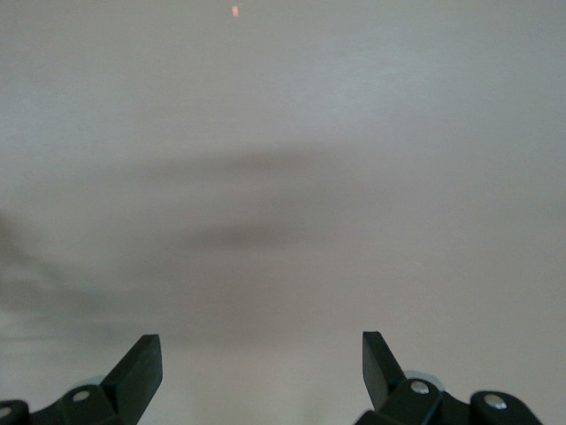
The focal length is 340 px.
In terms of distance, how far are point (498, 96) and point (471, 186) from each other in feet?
0.384

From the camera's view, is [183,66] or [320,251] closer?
[183,66]

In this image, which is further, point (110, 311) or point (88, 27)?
point (110, 311)

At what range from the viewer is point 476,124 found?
1.451 ft

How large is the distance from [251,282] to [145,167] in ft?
0.747

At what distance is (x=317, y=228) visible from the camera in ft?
1.612

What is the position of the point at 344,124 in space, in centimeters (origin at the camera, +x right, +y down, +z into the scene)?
(7.8, -11.8, 45.3)

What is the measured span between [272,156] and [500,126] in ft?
0.987

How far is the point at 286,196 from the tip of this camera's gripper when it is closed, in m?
0.329

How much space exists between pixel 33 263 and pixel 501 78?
72.2 cm

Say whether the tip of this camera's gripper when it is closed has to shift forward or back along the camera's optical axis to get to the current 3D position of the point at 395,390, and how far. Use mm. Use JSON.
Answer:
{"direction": "back", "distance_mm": 58}

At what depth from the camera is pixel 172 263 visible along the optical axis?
519 millimetres

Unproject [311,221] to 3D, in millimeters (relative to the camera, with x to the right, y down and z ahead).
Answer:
(38, 11, 489)

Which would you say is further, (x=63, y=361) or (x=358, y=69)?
(x=63, y=361)

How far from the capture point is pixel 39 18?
1.454 ft

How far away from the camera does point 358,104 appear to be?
17.52 inches

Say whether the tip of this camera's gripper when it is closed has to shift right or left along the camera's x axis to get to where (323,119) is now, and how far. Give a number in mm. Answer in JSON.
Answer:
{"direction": "right", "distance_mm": 61}

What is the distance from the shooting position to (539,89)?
427 millimetres

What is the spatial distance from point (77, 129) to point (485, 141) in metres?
0.556

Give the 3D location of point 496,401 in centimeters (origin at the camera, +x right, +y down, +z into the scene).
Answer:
(5.8, 5.2, 9.3)

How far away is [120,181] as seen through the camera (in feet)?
1.613

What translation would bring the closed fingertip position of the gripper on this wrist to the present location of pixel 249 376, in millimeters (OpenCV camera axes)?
(-48, 209, 399)

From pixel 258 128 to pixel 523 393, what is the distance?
580 mm

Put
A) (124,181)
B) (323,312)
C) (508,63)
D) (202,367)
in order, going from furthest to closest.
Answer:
(202,367) > (323,312) > (124,181) > (508,63)

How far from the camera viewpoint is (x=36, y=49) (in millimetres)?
453

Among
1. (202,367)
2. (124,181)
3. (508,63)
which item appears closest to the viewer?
(508,63)

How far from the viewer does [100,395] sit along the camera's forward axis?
0.104 meters
